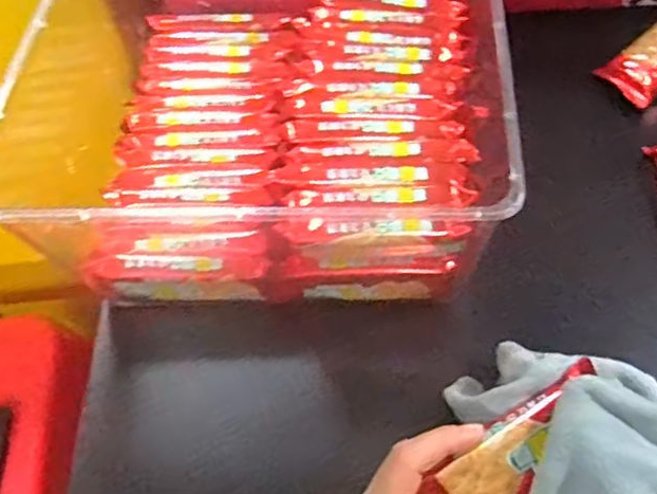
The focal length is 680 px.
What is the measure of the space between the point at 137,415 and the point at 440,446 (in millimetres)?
218

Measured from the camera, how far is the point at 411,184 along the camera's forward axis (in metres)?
0.40

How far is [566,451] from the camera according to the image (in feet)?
1.14

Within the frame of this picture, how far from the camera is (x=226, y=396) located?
0.49 m

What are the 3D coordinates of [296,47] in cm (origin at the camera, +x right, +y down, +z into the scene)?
(-2.2, -14.4, 48.5)

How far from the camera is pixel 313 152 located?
423 millimetres

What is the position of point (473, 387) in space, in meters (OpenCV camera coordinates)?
(0.093, 0.088, 0.428)

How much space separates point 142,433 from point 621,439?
0.30 meters

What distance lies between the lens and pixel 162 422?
0.48 m

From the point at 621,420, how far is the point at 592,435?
18mm

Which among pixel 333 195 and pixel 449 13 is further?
pixel 449 13

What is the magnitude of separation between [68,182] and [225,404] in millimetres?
191

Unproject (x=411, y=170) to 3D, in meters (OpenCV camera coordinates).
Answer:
(0.051, -0.046, 0.406)

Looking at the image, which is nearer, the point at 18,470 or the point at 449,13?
the point at 449,13

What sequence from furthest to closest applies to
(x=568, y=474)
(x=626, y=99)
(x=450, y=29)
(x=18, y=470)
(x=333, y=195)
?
(x=18, y=470)
(x=626, y=99)
(x=450, y=29)
(x=333, y=195)
(x=568, y=474)

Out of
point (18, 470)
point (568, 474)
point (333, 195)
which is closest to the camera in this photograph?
point (568, 474)

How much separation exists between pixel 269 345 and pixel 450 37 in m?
0.25

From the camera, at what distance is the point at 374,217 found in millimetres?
383

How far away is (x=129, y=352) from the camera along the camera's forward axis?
48.9cm

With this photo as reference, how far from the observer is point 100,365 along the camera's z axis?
0.48m

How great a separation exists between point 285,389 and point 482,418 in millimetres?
157

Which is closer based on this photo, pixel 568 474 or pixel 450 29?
pixel 568 474

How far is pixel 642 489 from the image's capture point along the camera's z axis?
334 millimetres
